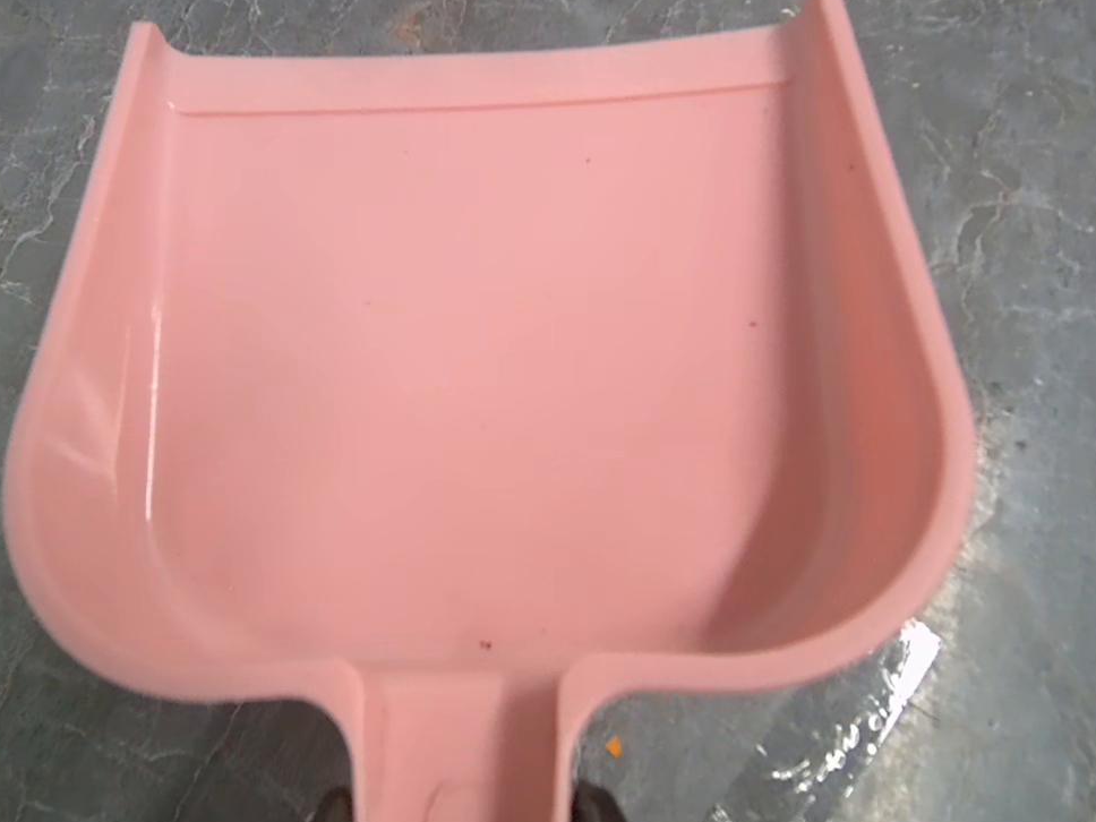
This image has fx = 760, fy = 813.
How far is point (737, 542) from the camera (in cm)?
12.7
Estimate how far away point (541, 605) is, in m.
0.12
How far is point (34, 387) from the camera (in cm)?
11.6
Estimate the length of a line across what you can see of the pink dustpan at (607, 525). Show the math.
Real span: about 12.7 cm
Opposite edges: (12, 560), (967, 504)
Span in pixels = sqrt((967 - 12)^2 + (560 - 504)^2) = 957 px
